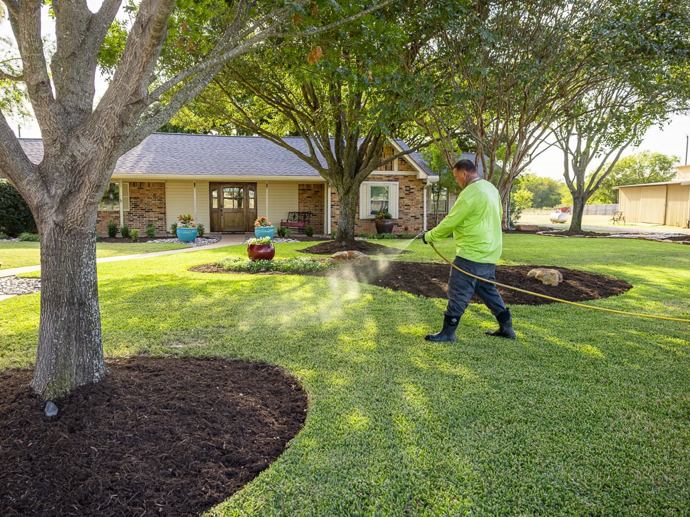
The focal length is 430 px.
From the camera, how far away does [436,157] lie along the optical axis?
70.3 feet

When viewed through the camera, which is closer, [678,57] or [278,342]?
[278,342]

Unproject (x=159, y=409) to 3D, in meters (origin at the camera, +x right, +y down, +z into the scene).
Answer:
(-1.22, 0.99, 2.82)

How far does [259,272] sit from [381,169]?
36.7 feet

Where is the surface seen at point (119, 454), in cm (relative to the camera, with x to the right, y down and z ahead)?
(-125, 109, 239)

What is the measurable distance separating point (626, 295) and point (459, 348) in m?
4.22

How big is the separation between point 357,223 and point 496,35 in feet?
42.2

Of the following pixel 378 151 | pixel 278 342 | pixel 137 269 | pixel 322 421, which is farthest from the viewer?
pixel 378 151

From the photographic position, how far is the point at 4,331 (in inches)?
192

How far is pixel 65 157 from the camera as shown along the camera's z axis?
279 centimetres

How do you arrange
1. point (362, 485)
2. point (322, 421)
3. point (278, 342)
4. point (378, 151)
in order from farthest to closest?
point (378, 151), point (278, 342), point (322, 421), point (362, 485)

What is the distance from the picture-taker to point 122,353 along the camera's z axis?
4.11 meters

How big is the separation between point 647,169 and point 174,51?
5965 cm

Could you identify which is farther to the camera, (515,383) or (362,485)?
(515,383)

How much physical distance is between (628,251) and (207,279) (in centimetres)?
1266

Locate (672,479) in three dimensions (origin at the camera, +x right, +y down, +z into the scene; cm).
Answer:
(178, 121, 231)

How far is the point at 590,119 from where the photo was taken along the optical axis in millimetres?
8955

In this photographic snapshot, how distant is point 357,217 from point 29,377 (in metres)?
16.4

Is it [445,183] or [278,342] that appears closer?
[278,342]

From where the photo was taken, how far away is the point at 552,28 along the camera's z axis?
23.4 ft

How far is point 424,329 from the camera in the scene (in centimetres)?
508

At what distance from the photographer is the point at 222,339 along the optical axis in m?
4.58

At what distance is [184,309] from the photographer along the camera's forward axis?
5943 millimetres
